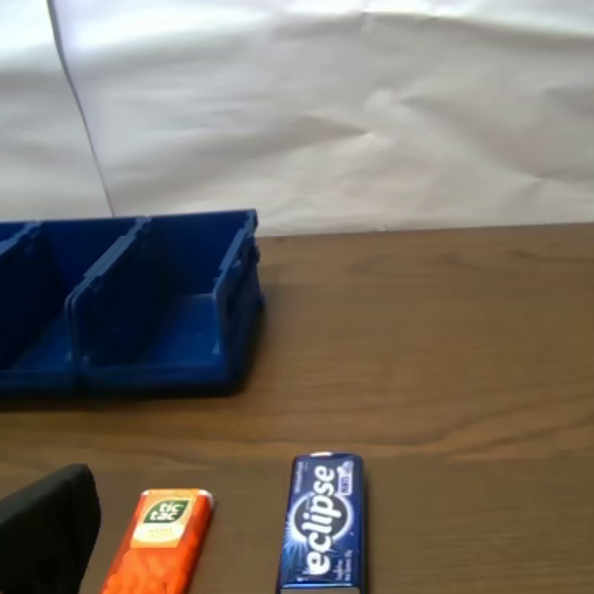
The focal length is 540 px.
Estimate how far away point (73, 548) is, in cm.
9.0
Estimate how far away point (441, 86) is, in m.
0.520
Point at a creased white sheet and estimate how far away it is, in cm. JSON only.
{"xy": [381, 114], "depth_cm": 53.5}
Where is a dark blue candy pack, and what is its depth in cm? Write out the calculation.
Location: (322, 551)
Endpoints: (286, 522), (365, 524)
Span in pixels = sqrt((365 - 286)^2 + (524 - 522)^2) = 79 px
Physical span ≈ 3.8 cm
Distance = focal length * physical span / span in pixels = 540 * 3.8 / 79 = 26.0 cm
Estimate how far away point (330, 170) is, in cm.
56.6
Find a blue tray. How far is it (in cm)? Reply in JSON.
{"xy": [70, 307], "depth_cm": 34.3}
